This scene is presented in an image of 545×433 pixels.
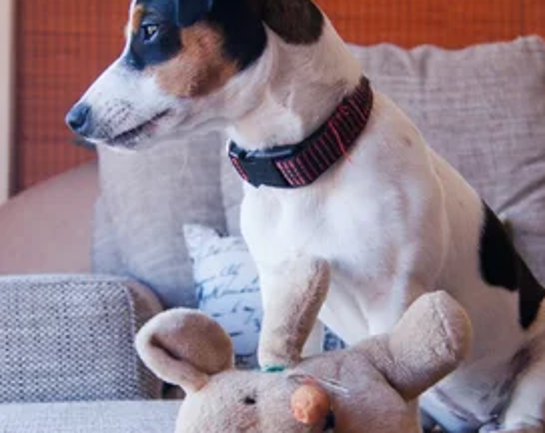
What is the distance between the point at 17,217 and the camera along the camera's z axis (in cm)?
237

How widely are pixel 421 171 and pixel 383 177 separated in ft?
0.17

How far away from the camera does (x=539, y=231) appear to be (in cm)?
192

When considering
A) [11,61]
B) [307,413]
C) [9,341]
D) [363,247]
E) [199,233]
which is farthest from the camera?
[11,61]

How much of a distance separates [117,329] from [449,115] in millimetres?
752

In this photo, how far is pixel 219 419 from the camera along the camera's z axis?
82cm

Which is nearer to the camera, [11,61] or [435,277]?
[435,277]

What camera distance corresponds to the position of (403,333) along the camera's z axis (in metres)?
0.87

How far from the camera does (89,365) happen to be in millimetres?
1543

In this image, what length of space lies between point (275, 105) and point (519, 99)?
1011 millimetres

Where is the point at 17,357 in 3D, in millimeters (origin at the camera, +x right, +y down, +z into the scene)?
(-366, 203, 1532)

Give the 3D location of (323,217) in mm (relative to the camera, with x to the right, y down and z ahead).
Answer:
(49, 1, 1071)

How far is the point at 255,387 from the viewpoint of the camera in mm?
832

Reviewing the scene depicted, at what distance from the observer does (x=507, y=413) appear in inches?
48.0

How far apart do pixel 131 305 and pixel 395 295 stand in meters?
0.60

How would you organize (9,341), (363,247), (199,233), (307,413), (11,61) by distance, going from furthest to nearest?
1. (11,61)
2. (199,233)
3. (9,341)
4. (363,247)
5. (307,413)

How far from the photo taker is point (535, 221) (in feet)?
6.31

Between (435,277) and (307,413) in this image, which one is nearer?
(307,413)

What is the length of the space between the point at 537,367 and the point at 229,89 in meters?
0.47

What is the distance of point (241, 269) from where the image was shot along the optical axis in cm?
174

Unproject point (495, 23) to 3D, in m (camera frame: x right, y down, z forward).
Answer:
(0.57, -0.50, 2.92)

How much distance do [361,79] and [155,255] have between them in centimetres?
82

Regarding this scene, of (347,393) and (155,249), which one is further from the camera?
(155,249)
